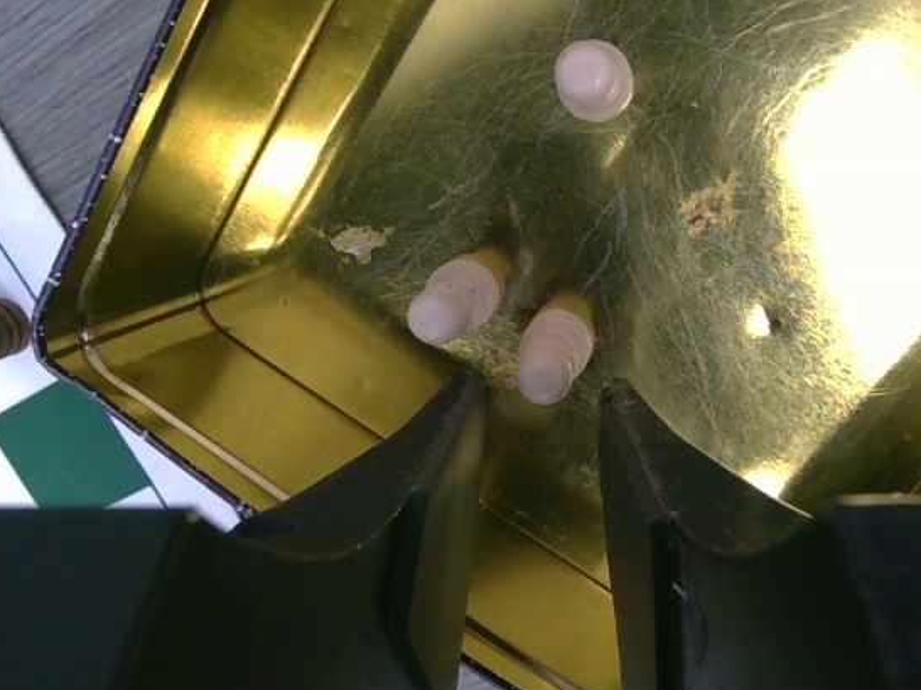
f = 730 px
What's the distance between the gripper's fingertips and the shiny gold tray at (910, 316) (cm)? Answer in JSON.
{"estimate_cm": 8.3}

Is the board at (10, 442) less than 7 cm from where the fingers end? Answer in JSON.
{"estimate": false}

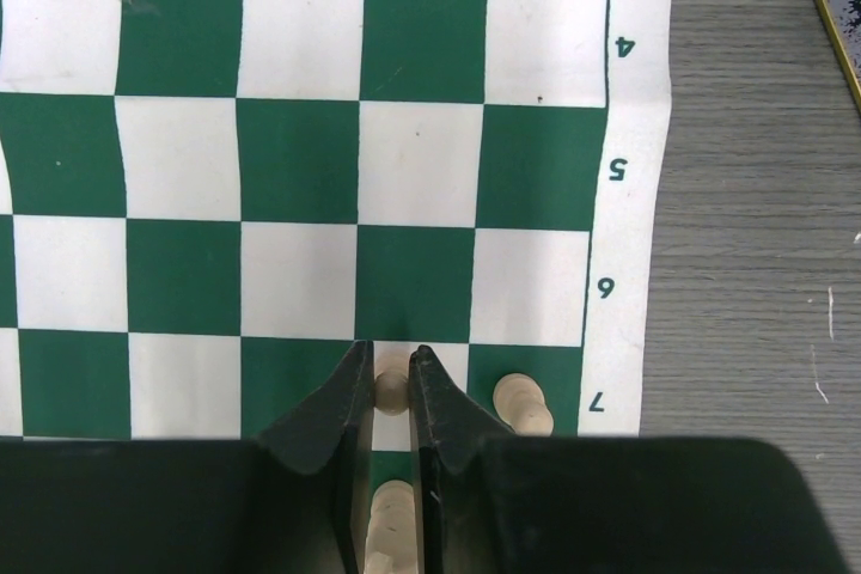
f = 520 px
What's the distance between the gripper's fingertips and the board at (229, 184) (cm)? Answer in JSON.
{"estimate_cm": 7.4}

